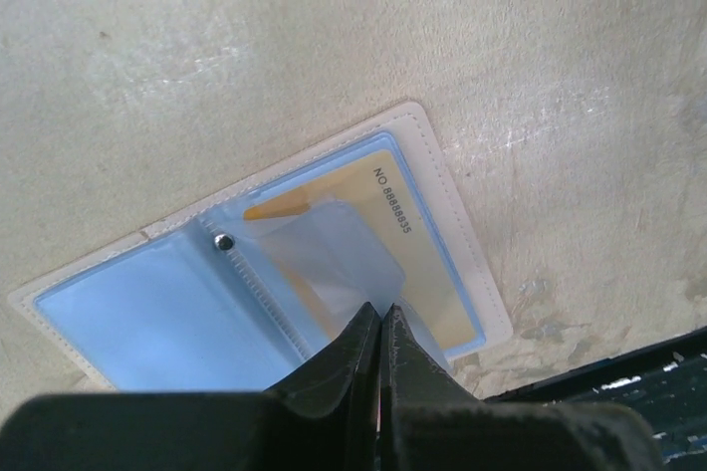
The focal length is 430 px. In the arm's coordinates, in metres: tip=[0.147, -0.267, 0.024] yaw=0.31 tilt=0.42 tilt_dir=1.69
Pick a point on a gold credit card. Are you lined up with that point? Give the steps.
Gold credit card: pixel (420, 264)
Going straight down, the gripper lands at: (381, 287)
Error right in the picture ≈ 0.014 m
Error up in the picture ≈ 0.009 m
Picture right, in the arm's axes = (cos(yaw), sin(yaw)) = (cos(0.31), sin(0.31)) = (0.952, 0.305)
Picture up, in the arm's axes = (-sin(yaw), cos(yaw)) = (-0.305, 0.952)
Move = error right × picture right + error up × picture up = 0.014 × (0.952, 0.305) + 0.009 × (-0.305, 0.952) = (0.011, 0.013) m
New position = tip + move = (0.147, -0.267) + (0.011, 0.013) = (0.158, -0.254) m
Length of the move = √(0.011² + 0.013²) = 0.017 m
Lined up (within 0.02 m)? 0.017 < 0.02, so yes
